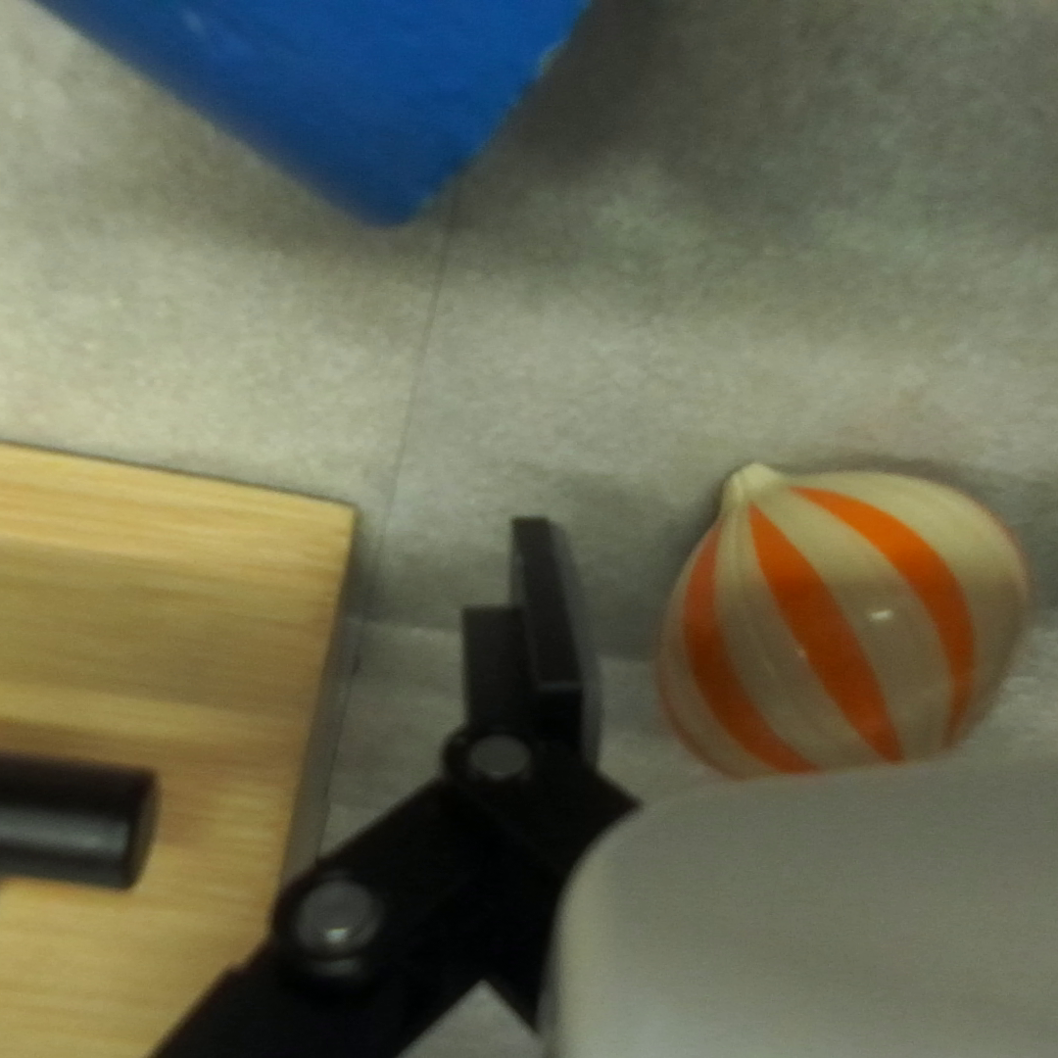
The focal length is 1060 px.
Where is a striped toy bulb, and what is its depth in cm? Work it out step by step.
Position in the image: (847, 607)
Edges: (666, 615), (1018, 639)
Size in pixels = √((1018 - 666)² + (639 - 615)²) = 353 px
Actual size ≈ 5.0 cm
Distance from the camera = focal length × actual size / size in pixels = 1060 × 5.0 / 353 = 15.0 cm
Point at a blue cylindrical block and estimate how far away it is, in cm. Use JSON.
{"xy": [363, 86], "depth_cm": 9.0}
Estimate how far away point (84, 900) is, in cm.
12.8
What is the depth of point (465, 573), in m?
0.19
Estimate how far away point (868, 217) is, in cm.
13.0
